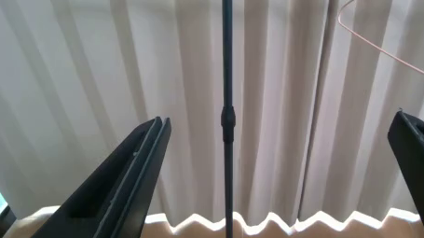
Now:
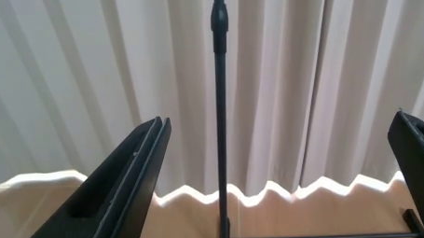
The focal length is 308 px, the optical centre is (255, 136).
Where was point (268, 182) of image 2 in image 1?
[270, 213]
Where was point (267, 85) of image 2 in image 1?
[270, 137]
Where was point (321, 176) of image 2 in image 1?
[319, 211]
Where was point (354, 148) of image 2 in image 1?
[349, 190]
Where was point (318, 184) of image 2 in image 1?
[315, 218]
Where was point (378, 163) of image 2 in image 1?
[373, 202]
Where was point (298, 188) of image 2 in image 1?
[297, 221]
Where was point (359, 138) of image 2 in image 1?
[353, 181]
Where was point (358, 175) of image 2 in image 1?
[353, 212]
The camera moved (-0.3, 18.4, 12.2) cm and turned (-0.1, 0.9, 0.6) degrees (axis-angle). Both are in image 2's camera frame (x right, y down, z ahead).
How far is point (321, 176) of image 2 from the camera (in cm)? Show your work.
Match in image 1: (319, 211)
Lens distortion: small
Corrected for the turn = (319, 211) rotated by (0.1, -0.9, -0.6) degrees = (315, 210)
Shift in y = 210 - 176 = 34 px
Pixels from centre = 210 - 136 = 74 px
Depth = (focal length * move down - pixels from centre * move ahead) / shift = (308 * 18.4 - 74 * 12.2) / 34 = (5667.2 - 902.8) / 34 = 4764.4 / 34 = 140.1 cm
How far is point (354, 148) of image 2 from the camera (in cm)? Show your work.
Match in image 1: (349, 190)
Lens distortion: small
Corrected for the turn = (349, 190) rotated by (0.1, -0.9, -0.6) degrees = (344, 188)
Shift in y = 188 - 148 = 40 px
Pixels from centre = 188 - 136 = 52 px
Depth = (focal length * move down - pixels from centre * move ahead) / shift = (308 * 18.4 - 52 * 12.2) / 40 = (5667.2 - 634.4) / 40 = 5032.8 / 40 = 125.8 cm
